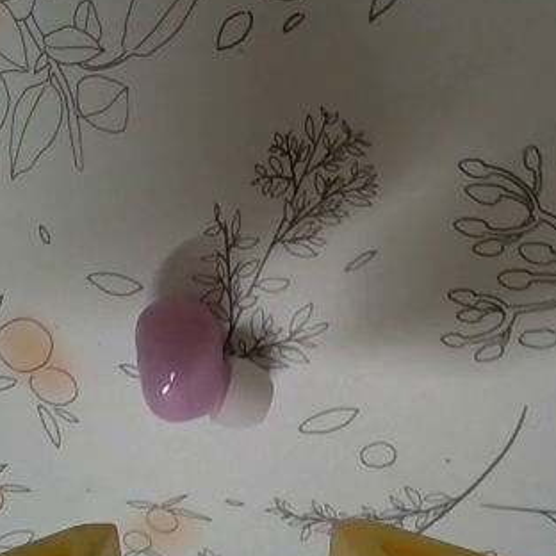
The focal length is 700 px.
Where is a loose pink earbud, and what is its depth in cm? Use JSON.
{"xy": [180, 359], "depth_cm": 11.1}
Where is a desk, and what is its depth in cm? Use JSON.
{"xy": [533, 75], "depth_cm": 9.5}
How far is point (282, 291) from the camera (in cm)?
11.6
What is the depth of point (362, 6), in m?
0.10
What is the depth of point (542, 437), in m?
0.12
